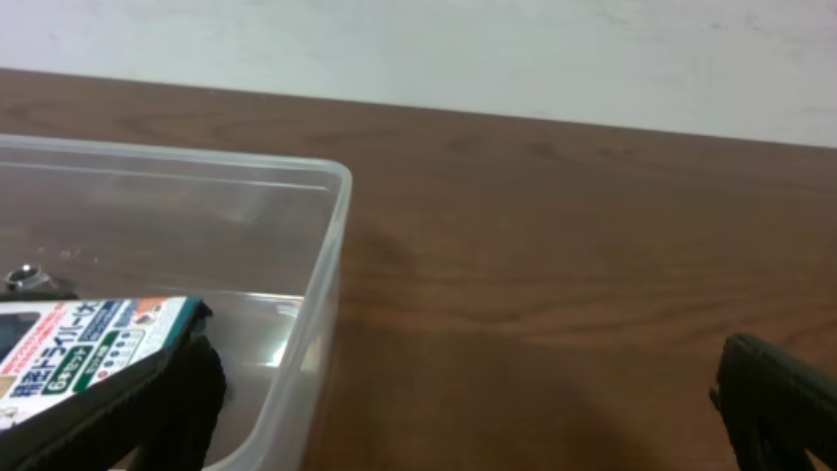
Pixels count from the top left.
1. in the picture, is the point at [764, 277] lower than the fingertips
No
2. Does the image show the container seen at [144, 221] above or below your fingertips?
Above
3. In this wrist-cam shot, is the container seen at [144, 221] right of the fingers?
No
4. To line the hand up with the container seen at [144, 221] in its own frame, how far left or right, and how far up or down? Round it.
Left: 19 centimeters, down: 7 centimeters
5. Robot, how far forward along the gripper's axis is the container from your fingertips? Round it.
20 centimeters
